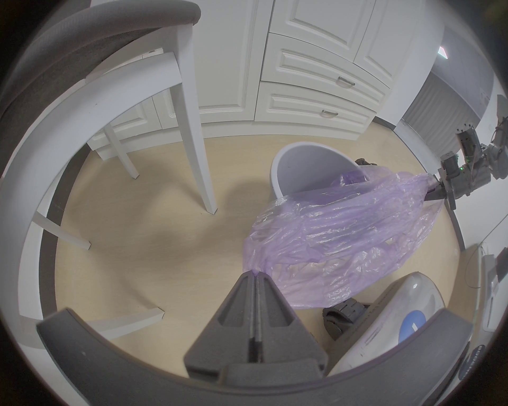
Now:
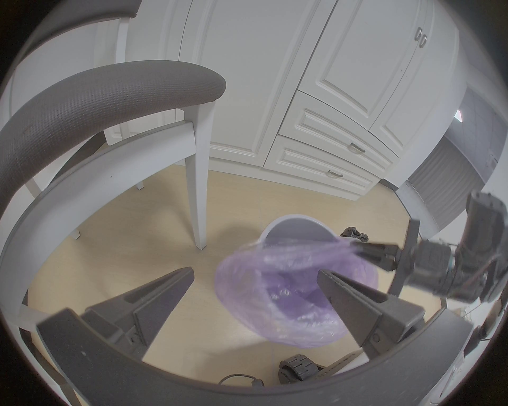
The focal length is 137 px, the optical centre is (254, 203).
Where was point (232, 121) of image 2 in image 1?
[210, 80]
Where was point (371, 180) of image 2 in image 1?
[367, 115]
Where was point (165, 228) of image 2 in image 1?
[171, 204]
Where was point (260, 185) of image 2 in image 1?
[256, 140]
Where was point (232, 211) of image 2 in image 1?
[234, 169]
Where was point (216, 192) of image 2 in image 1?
[213, 156]
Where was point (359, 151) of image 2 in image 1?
[349, 85]
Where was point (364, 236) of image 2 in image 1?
[374, 164]
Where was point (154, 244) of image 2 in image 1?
[165, 223]
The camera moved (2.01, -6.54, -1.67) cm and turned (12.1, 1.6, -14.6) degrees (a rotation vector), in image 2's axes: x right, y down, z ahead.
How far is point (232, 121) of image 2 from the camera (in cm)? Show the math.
In image 1: (210, 80)
Lens distortion: too large to triangulate
Depth by eye ≈ 46.5 cm
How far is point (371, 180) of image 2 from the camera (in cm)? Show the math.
In image 1: (367, 115)
Lens distortion: too large to triangulate
Depth by eye ≈ 71.9 cm
